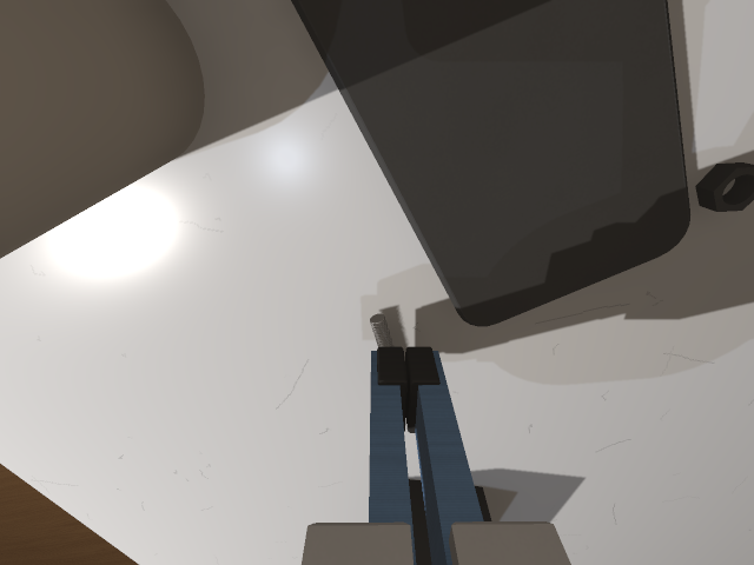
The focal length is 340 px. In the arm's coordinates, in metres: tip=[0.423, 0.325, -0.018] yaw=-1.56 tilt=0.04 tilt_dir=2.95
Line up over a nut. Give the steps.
Nut: at (719, 181)
Spot straight below the gripper: (400, 341)
Error right in the picture ≈ 0.090 m
Error up in the picture ≈ 0.064 m
Picture right, in the arm's axes = (cos(yaw), sin(yaw)) = (cos(-1.56), sin(-1.56)) = (0.011, -1.000)
Picture up, in the arm's axes = (-sin(yaw), cos(yaw)) = (1.000, 0.011)
Move = error right * picture right + error up * picture up = 0.090 * (0.011, -1.000) + 0.064 * (1.000, 0.011) = (0.065, -0.089) m
New position = tip + move = (0.423, 0.325) + (0.065, -0.089) = (0.488, 0.236) m
Distance to move = sqrt(0.065^2 + (-0.089)^2) = 0.110 m
Lined up before moving (within 0.02 m)? 0.110 >= 0.02, so no
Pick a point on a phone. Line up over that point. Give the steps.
Phone: at (517, 135)
Spot straight below the gripper: (400, 341)
Error right in the picture ≈ 0.028 m
Error up in the picture ≈ 0.077 m
Picture right, in the arm's axes = (cos(yaw), sin(yaw)) = (cos(-1.56), sin(-1.56)) = (0.011, -1.000)
Picture up, in the arm's axes = (-sin(yaw), cos(yaw)) = (1.000, 0.011)
Move = error right * picture right + error up * picture up = 0.028 * (0.011, -1.000) + 0.077 * (1.000, 0.011) = (0.077, -0.027) m
New position = tip + move = (0.423, 0.325) + (0.077, -0.027) = (0.500, 0.298) m
Distance to move = sqrt(0.077^2 + (-0.027)^2) = 0.082 m
Lined up before moving (within 0.02 m)? 0.082 >= 0.02, so no
